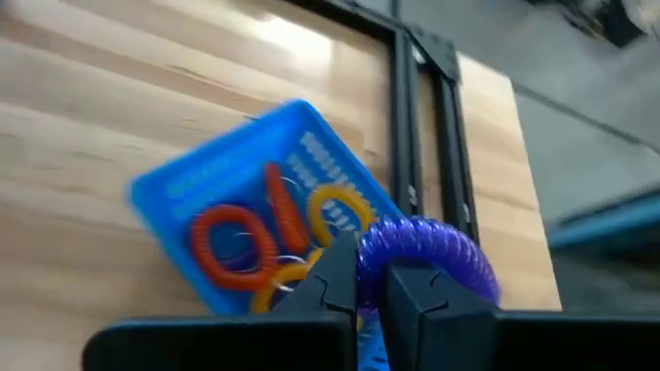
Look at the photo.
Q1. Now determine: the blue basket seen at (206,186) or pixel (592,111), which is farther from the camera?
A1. pixel (592,111)

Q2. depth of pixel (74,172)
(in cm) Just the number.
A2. 19.7

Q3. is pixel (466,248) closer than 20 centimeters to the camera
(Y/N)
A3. Y.

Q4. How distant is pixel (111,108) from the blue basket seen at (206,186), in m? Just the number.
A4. 0.098

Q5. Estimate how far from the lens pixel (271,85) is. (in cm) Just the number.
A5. 28.3

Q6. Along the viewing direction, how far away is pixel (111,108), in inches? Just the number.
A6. 8.7

